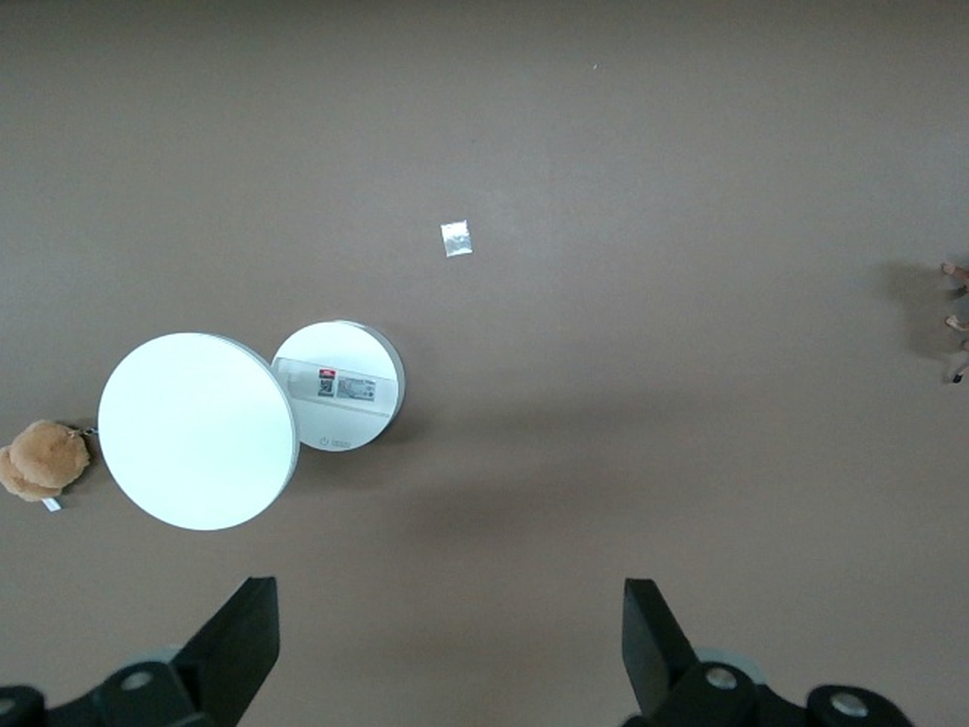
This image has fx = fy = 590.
the round-based stand at (338,370) approach-axis distance ahead of gripper (cm) = 36.4
the round-based stand at (338,370) lateral position vs fingertips (cm; count right as positive) = -12.5
up-down alignment to the round-based stand at (338,370), tool frame (cm; use signs: + is down) = -3.0
